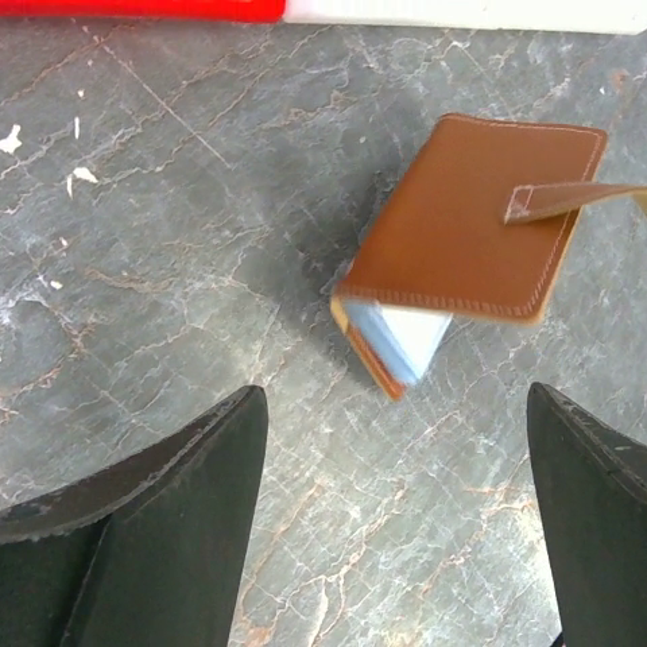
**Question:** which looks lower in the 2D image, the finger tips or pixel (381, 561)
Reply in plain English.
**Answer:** In the 2D image, pixel (381, 561) appears lower than the finger tips.

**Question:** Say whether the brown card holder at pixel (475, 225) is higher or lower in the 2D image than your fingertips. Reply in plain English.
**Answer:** In the 2D image, the brown card holder at pixel (475, 225) appears higher than the fingertips.

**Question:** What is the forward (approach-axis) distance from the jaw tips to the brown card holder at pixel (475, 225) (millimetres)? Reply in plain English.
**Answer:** Only counting the approach direction, the brown card holder at pixel (475, 225) is forward of the fingertip plane by 80mm.

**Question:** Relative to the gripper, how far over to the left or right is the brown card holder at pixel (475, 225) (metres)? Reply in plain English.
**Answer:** To line the gripper up with the brown card holder at pixel (475, 225), it needs to move 0.028m right.

